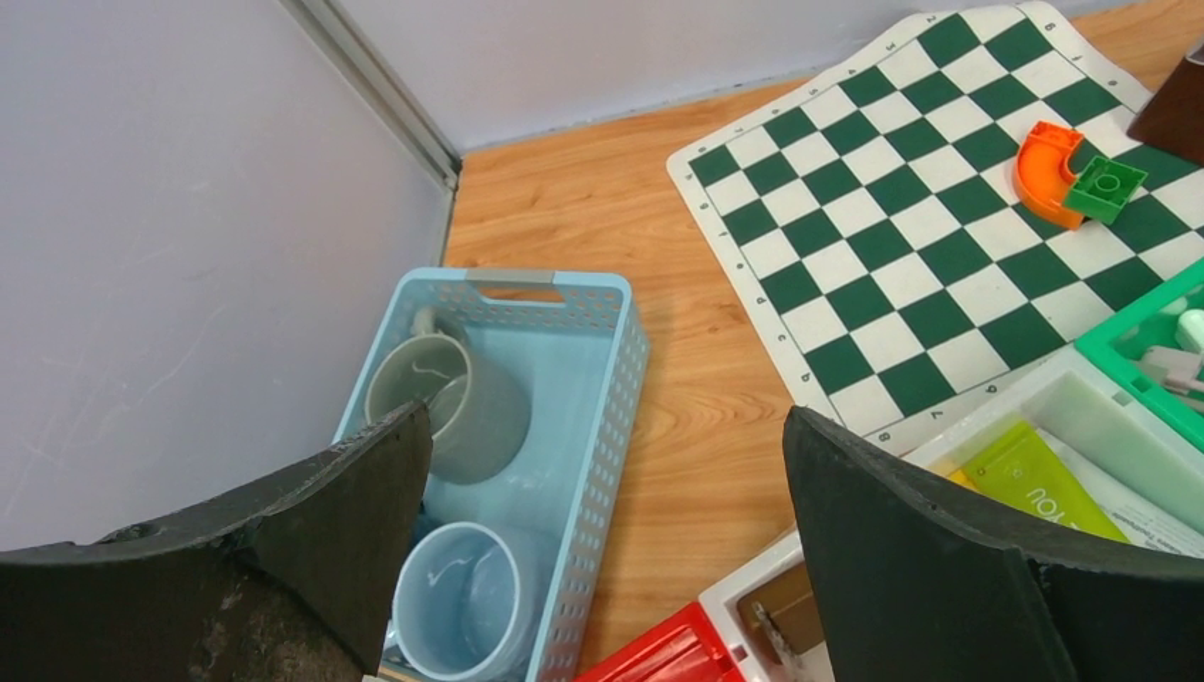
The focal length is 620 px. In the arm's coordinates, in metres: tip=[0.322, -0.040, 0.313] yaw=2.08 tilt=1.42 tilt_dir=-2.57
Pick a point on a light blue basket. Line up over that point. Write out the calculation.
Light blue basket: at (570, 347)
Going straight down, the gripper lands at: (746, 571)
Error right in the image ≈ -0.139 m
Error up in the image ≈ 0.198 m
Image right, in the arm's axes = (cos(yaw), sin(yaw)) = (cos(2.08), sin(2.08)) = (-0.487, 0.873)
Image up, in the arm's axes = (-sin(yaw), cos(yaw)) = (-0.873, -0.487)
Move = error right × image right + error up × image up = -0.139 × (-0.487, 0.873) + 0.198 × (-0.873, -0.487) = (-0.105, -0.218) m
New position = tip + move = (0.322, -0.040) + (-0.105, -0.218) = (0.217, -0.258) m
Distance to move = √((-0.105)² + (-0.218)²) = 0.242 m
Lined up to begin with (within 0.02 m)? 0.242 ≥ 0.02, so no
